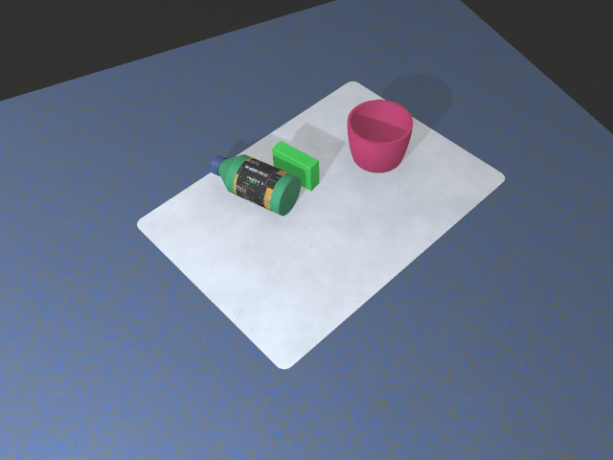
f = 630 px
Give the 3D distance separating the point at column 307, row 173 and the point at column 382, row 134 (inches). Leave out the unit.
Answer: 6.4
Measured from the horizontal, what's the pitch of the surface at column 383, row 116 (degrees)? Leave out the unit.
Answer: 84
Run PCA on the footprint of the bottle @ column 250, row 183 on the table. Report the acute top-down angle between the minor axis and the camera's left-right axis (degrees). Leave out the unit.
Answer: 57
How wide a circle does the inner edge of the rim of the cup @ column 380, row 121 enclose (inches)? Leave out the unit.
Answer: 3.5
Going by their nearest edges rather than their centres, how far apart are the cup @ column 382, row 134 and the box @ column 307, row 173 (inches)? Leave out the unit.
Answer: 2.4
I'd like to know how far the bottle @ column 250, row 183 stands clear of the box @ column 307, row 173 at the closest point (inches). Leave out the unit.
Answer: 0.6
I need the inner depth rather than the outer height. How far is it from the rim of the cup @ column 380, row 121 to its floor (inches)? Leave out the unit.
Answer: 2.5
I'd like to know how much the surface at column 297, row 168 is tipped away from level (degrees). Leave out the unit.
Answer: 89
